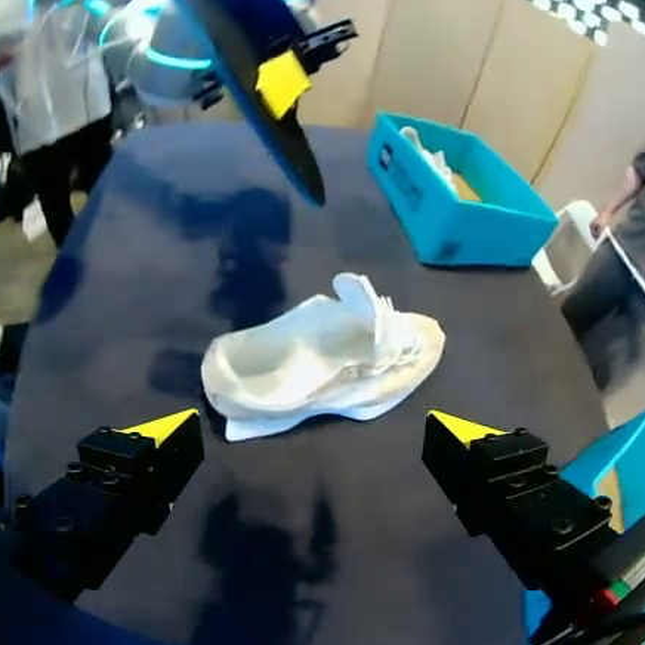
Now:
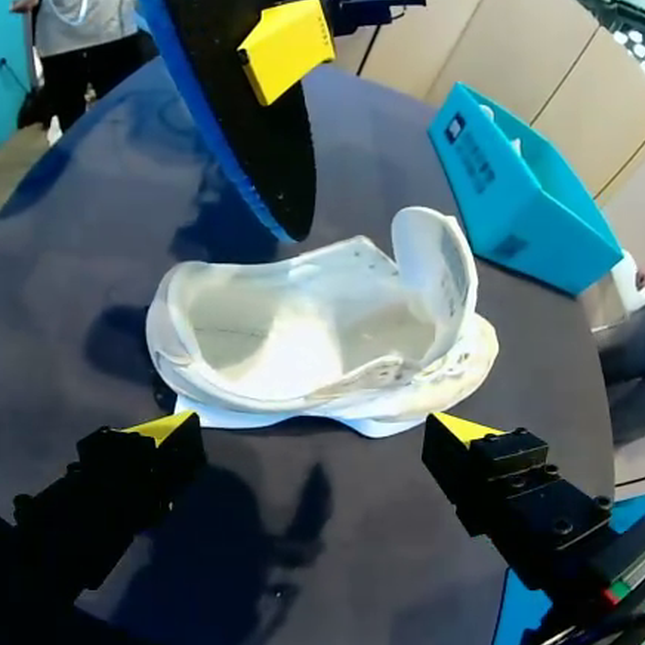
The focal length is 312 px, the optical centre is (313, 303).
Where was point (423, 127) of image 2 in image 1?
[361, 160]
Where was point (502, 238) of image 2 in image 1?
[439, 247]
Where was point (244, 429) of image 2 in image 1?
[276, 434]
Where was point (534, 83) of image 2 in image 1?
[462, 69]
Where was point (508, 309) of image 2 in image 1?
[457, 302]
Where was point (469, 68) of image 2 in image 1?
[398, 73]
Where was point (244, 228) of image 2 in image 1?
[237, 294]
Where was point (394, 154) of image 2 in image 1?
[339, 196]
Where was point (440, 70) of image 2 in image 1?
[370, 82]
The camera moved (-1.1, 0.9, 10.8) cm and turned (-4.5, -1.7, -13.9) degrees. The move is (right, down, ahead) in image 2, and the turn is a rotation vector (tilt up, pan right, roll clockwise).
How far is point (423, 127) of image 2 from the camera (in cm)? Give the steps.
In image 1: (361, 160)
Lens distortion: too large to triangulate
Depth: about 57.6 cm
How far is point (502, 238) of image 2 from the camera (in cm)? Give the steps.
In image 1: (439, 247)
Lens distortion: too large to triangulate
Depth: about 35.9 cm
